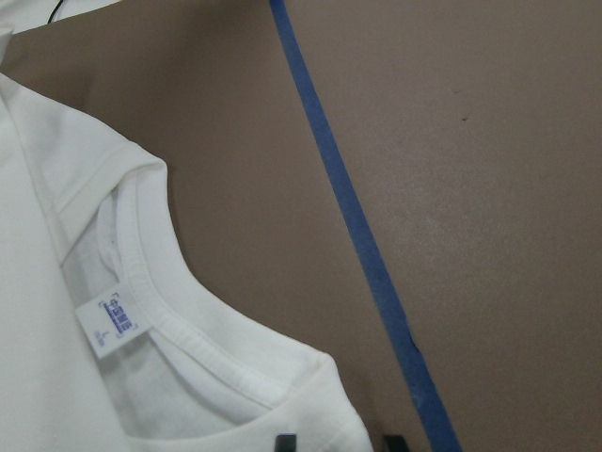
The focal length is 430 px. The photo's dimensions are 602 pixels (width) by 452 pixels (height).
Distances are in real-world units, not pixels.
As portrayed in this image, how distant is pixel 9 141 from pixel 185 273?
0.170 m

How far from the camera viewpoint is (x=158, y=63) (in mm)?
299

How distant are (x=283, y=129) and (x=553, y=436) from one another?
18.9 cm

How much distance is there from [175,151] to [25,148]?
0.103 metres

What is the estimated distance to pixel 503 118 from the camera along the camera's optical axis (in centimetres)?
22.9

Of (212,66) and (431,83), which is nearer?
(431,83)

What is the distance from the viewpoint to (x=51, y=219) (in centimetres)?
24.0

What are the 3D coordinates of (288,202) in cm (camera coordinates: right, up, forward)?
(-0.7, 1.1, 22.2)

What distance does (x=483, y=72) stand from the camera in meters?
0.249

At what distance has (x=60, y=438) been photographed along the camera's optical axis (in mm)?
173

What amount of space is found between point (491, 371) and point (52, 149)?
10.66 inches

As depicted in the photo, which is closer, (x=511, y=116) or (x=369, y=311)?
(x=369, y=311)

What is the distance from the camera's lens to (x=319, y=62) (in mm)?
275

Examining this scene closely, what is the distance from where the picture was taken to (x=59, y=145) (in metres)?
0.271

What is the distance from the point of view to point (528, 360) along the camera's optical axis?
165mm

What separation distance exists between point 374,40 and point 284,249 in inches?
6.14

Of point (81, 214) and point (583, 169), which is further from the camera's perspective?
point (81, 214)

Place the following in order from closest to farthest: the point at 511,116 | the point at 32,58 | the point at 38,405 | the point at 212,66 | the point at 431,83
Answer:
the point at 38,405, the point at 511,116, the point at 431,83, the point at 212,66, the point at 32,58

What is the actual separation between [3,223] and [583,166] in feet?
0.999

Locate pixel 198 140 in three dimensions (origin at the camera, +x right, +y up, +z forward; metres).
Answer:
(-0.061, 0.049, 0.255)

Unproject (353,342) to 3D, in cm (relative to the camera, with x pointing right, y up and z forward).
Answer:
(2.1, -4.9, 17.9)

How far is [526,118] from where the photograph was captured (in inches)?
8.94

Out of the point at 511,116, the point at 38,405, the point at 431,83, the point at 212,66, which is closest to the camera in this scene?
the point at 38,405
